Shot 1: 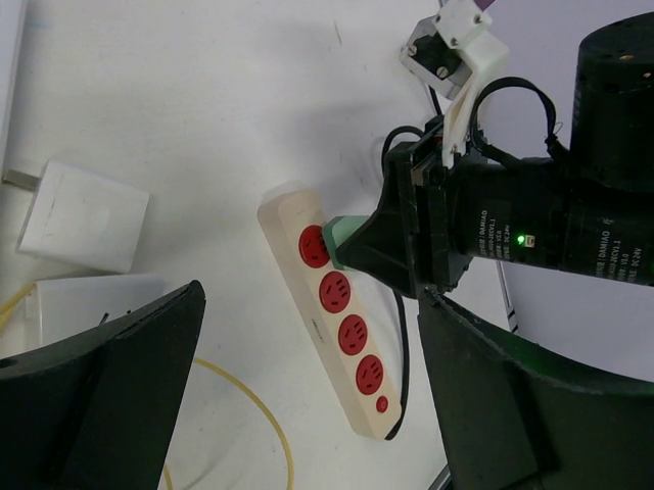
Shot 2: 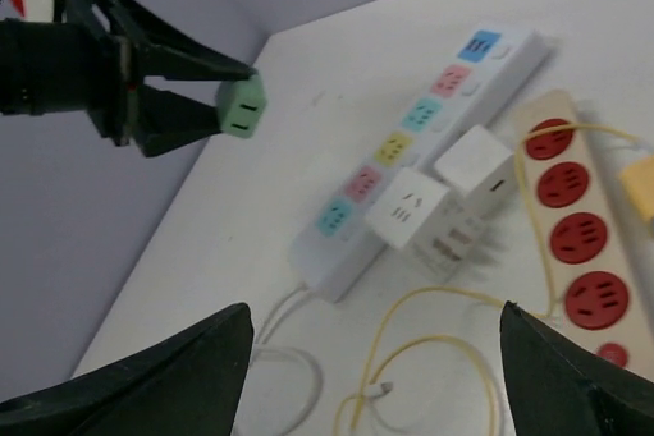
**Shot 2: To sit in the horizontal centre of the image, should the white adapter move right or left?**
left

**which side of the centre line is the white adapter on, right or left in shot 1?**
left

